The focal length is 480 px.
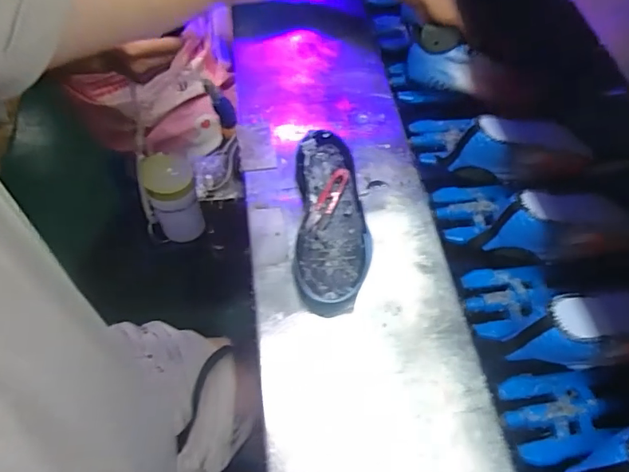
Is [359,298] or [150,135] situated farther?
[150,135]

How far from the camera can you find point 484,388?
0.506m

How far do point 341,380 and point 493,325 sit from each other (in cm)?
21.1

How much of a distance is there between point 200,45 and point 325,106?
394mm

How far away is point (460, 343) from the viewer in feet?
1.757

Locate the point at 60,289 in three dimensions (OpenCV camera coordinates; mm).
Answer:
(-179, 38, 356)

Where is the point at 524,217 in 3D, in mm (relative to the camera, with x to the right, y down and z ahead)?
(259, -23, 571)

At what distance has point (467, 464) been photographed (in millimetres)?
463

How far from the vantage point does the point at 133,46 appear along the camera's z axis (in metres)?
0.646

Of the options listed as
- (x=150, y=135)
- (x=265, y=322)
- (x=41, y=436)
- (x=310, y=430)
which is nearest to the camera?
(x=41, y=436)

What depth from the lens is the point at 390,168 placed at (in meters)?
0.678

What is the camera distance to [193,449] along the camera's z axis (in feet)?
1.977

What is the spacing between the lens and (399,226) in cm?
62.1

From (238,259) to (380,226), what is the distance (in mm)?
862

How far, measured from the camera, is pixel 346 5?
888mm

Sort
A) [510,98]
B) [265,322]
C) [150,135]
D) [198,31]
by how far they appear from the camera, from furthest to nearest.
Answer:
[198,31] > [150,135] > [510,98] > [265,322]

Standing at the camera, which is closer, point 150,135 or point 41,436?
point 41,436

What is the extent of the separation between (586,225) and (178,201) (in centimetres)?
57.0

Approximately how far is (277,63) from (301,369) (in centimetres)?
50.7

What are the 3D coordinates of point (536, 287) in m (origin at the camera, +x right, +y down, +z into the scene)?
(0.293, 0.068, 0.610)

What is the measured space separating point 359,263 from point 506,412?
0.237 m

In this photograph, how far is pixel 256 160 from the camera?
68.0 centimetres

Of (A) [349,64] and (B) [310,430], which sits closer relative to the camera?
(B) [310,430]
